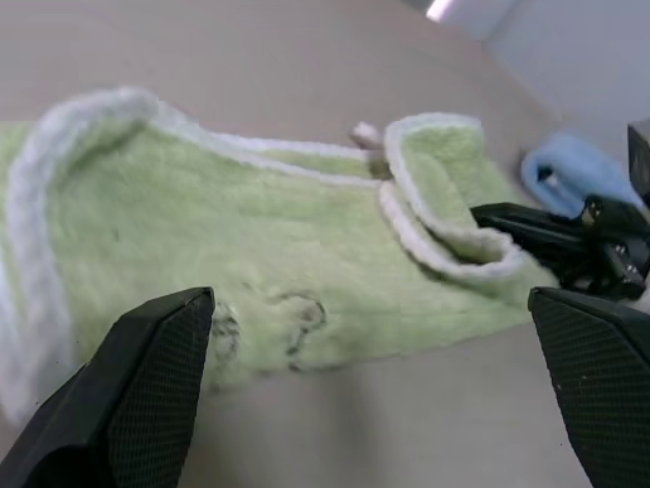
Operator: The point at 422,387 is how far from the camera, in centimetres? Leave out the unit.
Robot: 21.2
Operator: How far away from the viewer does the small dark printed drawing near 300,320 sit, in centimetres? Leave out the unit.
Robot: 17.9
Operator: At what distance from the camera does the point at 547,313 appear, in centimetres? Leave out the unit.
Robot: 9.8
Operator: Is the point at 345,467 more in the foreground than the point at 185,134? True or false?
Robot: True.
